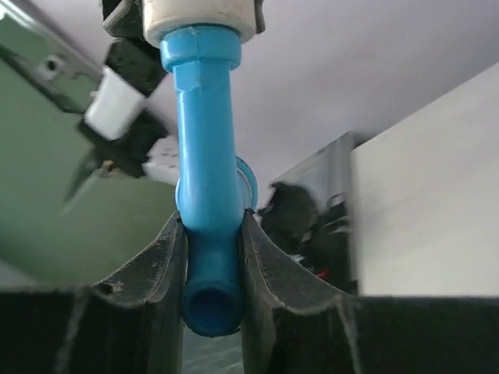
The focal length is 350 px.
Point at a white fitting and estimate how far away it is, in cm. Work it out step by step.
Location: (182, 3)
Endpoints: (143, 14), (254, 14)
Apparent span = 254 - 143 = 111 px
True span ~ 3.9 cm
Distance = focal length * true span / apparent span = 350 * 3.9 / 111 = 12.3 cm
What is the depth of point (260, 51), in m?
0.685
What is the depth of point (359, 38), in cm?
62.2
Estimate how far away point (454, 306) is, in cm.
3.3
